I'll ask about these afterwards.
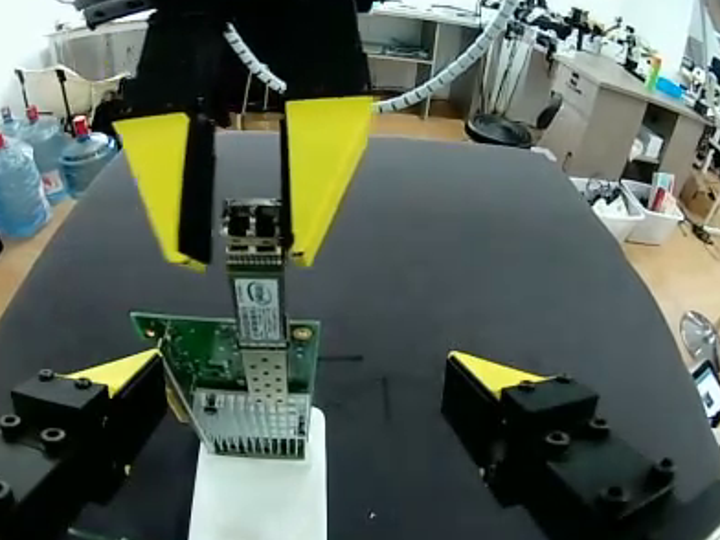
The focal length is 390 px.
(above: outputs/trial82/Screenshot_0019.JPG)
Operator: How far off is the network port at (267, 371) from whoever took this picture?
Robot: 133 mm
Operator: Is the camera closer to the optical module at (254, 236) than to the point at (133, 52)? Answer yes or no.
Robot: Yes
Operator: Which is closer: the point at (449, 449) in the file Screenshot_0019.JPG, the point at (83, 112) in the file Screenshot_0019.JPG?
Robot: The point at (449, 449) in the file Screenshot_0019.JPG
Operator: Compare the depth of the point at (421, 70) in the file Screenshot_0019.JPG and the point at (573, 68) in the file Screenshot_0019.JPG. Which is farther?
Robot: The point at (421, 70) in the file Screenshot_0019.JPG
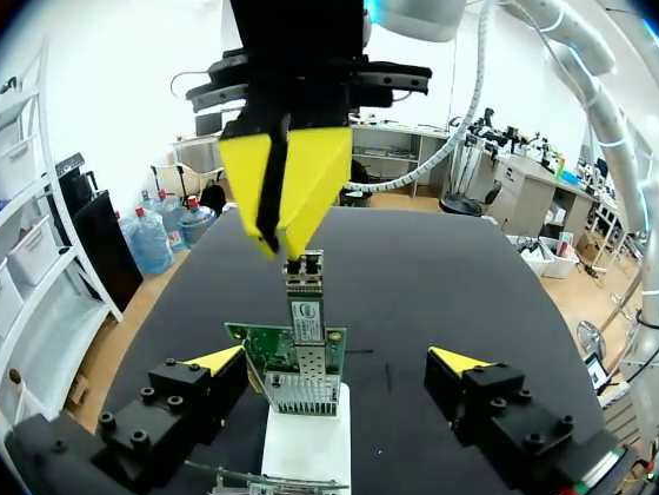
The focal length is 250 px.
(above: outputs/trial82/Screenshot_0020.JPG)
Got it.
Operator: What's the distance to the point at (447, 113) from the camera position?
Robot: 2331 mm
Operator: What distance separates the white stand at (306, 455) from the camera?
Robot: 163 mm
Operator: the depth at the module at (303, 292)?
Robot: 113 mm
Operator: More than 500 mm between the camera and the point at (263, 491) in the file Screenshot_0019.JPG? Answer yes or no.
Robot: No
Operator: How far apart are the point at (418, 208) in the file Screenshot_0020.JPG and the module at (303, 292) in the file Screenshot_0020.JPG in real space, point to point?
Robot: 2561 mm
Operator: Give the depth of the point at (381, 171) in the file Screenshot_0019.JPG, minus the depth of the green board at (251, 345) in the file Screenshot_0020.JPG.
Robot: 358 mm
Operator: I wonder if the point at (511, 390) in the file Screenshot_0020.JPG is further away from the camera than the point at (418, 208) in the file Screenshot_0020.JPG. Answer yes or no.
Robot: No
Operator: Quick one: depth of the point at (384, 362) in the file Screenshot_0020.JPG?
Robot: 256 mm
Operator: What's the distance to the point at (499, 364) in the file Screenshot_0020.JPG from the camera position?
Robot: 74 mm
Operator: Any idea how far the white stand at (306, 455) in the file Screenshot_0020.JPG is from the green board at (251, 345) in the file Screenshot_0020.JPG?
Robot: 135 mm
